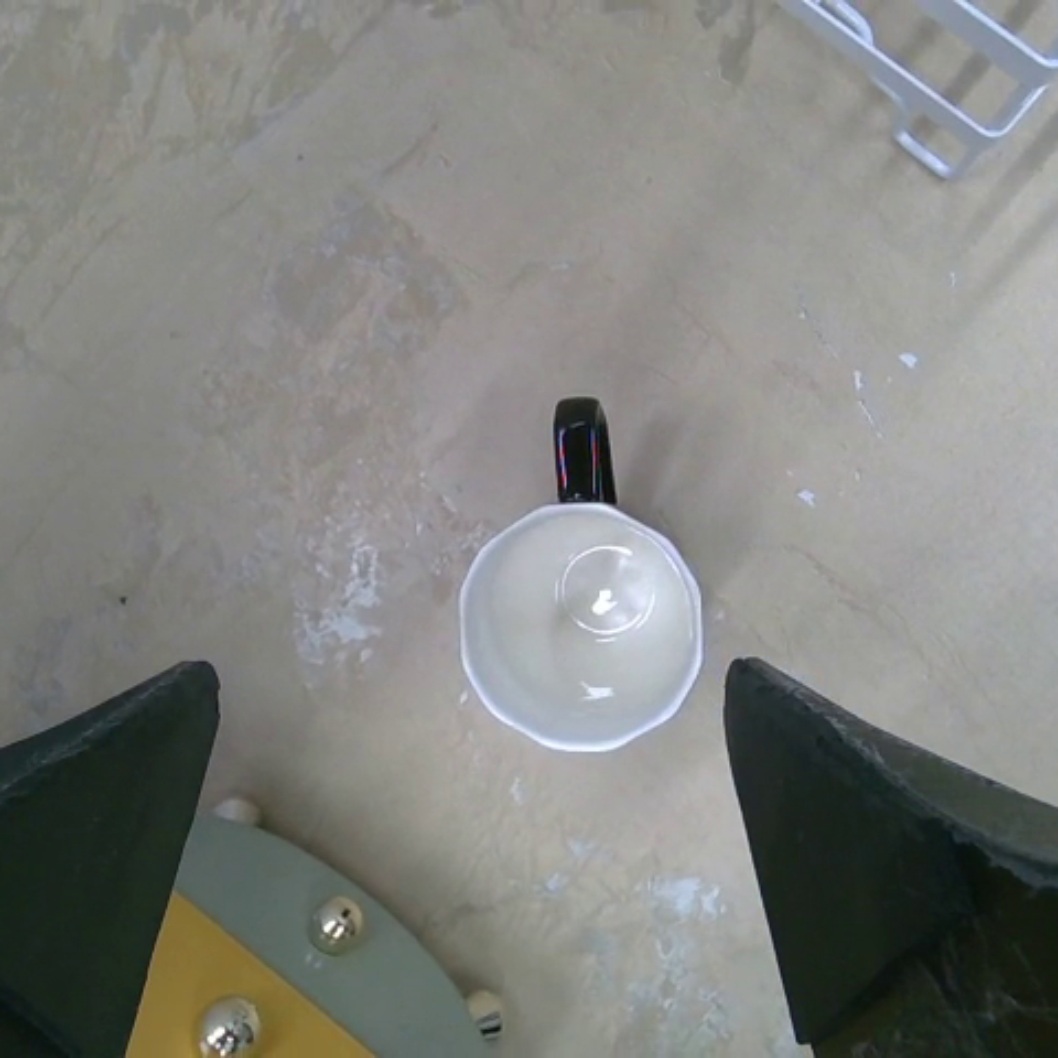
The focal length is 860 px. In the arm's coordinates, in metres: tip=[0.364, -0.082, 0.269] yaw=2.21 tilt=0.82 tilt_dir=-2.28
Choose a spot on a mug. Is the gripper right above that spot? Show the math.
Mug: at (580, 600)
Going straight down, the gripper lands at: (617, 573)
Error right in the picture: about -0.017 m
Error up in the picture: about -0.013 m
Picture right, in the arm's axes = (cos(yaw), sin(yaw)) = (cos(2.21), sin(2.21)) = (-0.597, 0.803)
Picture up, in the arm's axes = (-sin(yaw), cos(yaw)) = (-0.803, -0.597)
Move = error right * picture right + error up * picture up = -0.017 * (-0.597, 0.803) + (-0.013) * (-0.803, -0.597) = (0.021, -0.006) m
Target = tip + move = (0.364, -0.082) + (0.021, -0.006) = (0.385, -0.088) m
Distance to move = sqrt(0.021^2 + (-0.006)^2) = 0.022 m
Lined up (within 0.02 m)? 0.022 >= 0.02, so no
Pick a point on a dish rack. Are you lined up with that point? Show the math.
Dish rack: at (1026, 65)
Going straight down, the gripper lands at: (617, 573)
Error right in the picture: about 0.134 m
Error up in the picture: about 0.164 m
Picture right, in the arm's axes = (cos(yaw), sin(yaw)) = (cos(2.21), sin(2.21)) = (-0.597, 0.803)
Picture up, in the arm's axes = (-sin(yaw), cos(yaw)) = (-0.803, -0.597)
Move = error right * picture right + error up * picture up = 0.134 * (-0.597, 0.803) + 0.164 * (-0.803, -0.597) = (-0.212, 0.010) m
Target = tip + move = (0.364, -0.082) + (-0.212, 0.010) = (0.152, -0.072) m
Distance to move = sqrt((-0.212)^2 + 0.010^2) = 0.212 m
Lined up (within 0.02 m)? 0.212 >= 0.02, so no
